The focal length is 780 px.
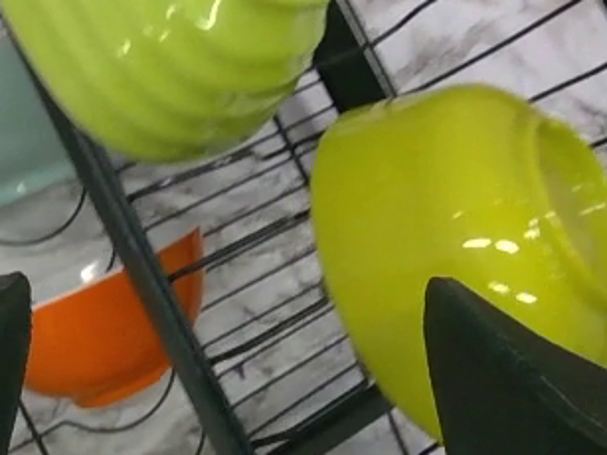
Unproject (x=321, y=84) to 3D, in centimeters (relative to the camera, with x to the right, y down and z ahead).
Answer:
(1.1, -9.2, 49.3)

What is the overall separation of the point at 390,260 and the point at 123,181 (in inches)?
10.82

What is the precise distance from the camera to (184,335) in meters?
0.189

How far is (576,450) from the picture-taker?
0.266ft

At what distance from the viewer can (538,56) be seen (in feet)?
1.908

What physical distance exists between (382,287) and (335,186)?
32mm

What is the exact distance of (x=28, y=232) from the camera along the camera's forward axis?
414 mm

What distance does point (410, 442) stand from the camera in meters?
0.479

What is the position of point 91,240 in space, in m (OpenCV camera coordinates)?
(-0.118, 0.007, 0.428)

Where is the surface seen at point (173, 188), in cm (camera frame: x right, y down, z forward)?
(-7.7, -2.3, 45.1)

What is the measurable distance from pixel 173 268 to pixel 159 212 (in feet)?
0.396

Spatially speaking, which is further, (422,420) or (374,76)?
(374,76)

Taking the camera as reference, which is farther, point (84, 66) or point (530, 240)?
point (530, 240)

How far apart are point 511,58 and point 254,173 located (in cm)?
22.6

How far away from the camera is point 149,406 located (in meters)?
0.420

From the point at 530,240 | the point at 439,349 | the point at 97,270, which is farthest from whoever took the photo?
the point at 97,270

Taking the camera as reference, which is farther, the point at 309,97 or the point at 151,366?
the point at 309,97

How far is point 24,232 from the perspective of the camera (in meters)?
0.413

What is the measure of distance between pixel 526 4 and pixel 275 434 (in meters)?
0.370

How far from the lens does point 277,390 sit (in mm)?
453

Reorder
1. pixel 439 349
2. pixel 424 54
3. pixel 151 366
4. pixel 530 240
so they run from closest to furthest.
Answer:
1. pixel 439 349
2. pixel 530 240
3. pixel 151 366
4. pixel 424 54

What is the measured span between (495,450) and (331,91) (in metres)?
0.381

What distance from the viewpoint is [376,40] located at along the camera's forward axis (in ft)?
1.678
